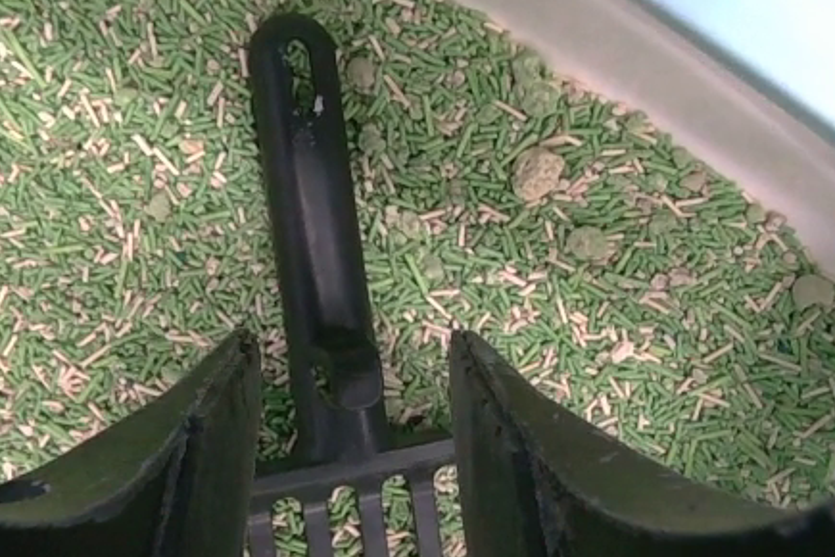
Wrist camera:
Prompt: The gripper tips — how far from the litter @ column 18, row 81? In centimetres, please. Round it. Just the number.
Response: 12

